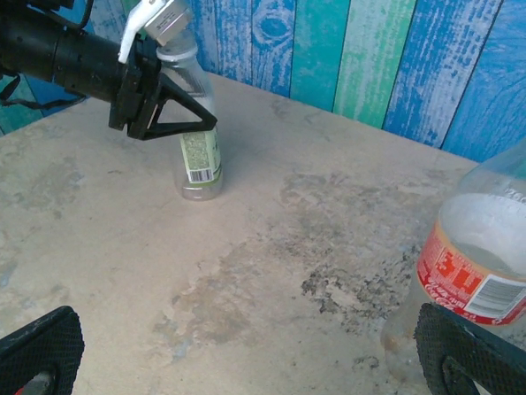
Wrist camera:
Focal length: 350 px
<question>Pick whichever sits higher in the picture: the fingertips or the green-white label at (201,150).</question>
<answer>The green-white label at (201,150).</answer>
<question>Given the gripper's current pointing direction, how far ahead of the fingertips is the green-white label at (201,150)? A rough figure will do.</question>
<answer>~310 mm.</answer>
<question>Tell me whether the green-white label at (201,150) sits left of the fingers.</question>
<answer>Yes.</answer>
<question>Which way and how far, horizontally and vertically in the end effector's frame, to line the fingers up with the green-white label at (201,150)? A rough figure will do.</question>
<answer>Left: 54 mm; down: 55 mm.</answer>
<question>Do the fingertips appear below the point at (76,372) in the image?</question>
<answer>No.</answer>
